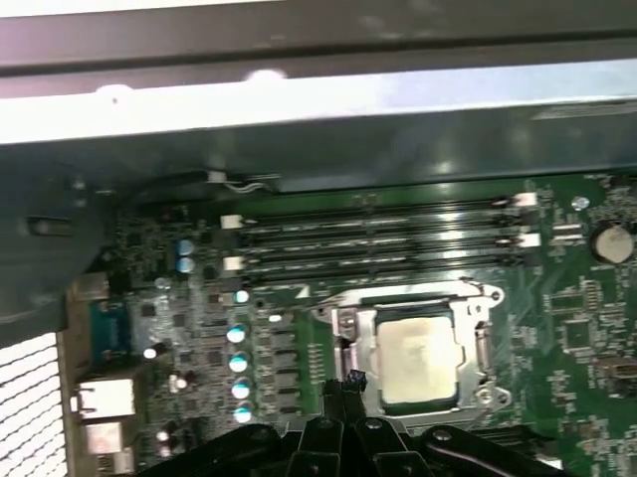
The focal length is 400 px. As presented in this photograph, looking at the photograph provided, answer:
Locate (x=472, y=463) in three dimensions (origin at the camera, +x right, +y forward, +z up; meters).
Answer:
(0.039, 0.097, -0.055)

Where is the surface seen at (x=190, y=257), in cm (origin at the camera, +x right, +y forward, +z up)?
(-6.6, 20.6, -0.7)

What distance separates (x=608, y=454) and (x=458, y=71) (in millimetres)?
253

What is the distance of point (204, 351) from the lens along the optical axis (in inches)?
8.26

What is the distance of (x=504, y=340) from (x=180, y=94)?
0.695 feet

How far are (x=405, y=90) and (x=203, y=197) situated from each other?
16.0 cm

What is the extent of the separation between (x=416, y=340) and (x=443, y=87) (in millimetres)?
164

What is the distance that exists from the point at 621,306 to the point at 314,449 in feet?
0.69

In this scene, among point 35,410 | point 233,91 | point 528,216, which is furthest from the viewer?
point 528,216

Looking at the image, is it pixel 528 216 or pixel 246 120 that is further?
pixel 528 216

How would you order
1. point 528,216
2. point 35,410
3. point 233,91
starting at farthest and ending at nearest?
1. point 528,216
2. point 35,410
3. point 233,91

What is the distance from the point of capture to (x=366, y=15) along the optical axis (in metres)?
0.06

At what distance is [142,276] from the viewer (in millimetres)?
209

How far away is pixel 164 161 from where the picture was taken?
136 millimetres

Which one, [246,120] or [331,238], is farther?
[331,238]

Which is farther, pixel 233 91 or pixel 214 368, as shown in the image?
pixel 214 368

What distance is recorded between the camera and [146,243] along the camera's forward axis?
0.687 feet

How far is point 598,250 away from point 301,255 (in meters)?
0.16

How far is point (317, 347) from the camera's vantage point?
21.1 cm

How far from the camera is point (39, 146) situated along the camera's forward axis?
0.06 metres

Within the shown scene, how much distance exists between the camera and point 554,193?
0.710 feet

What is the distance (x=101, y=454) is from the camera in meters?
0.19

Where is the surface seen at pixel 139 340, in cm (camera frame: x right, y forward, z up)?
(-9.4, 20.8, -5.1)
